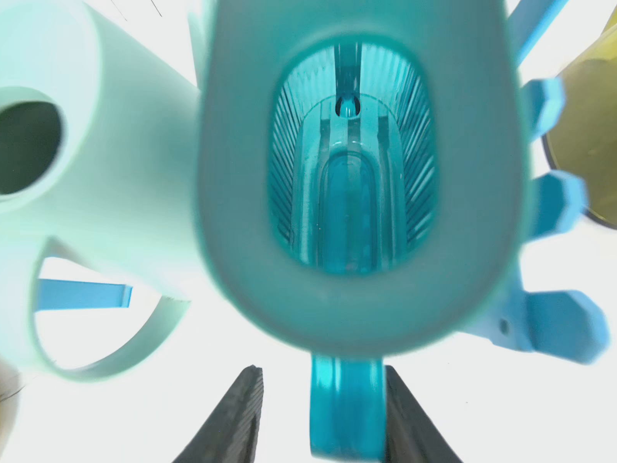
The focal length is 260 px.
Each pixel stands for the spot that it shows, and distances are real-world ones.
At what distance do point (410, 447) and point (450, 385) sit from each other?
0.653 ft

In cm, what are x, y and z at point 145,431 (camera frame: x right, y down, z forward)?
(-14.8, 17.1, 24.5)

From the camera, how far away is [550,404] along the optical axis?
20.2cm

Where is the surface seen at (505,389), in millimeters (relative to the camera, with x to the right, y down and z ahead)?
(166, 124, 210)

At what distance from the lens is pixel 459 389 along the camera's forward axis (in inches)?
8.46

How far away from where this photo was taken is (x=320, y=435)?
66 mm

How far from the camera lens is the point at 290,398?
0.766 ft

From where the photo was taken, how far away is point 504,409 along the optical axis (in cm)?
20.6

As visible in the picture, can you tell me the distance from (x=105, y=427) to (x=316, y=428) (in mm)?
292

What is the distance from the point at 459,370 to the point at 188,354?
25.0cm

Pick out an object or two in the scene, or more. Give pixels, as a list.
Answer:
- dark teal watering can [359,312]

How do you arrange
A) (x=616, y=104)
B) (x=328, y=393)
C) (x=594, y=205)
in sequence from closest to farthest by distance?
(x=328, y=393)
(x=616, y=104)
(x=594, y=205)

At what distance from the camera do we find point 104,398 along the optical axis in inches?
10.15

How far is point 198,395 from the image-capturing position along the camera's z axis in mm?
246

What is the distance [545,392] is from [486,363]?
1.90 inches

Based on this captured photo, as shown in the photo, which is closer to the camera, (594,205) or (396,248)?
(396,248)

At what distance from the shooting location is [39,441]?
0.26 metres

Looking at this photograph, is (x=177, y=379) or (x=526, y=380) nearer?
(x=526, y=380)
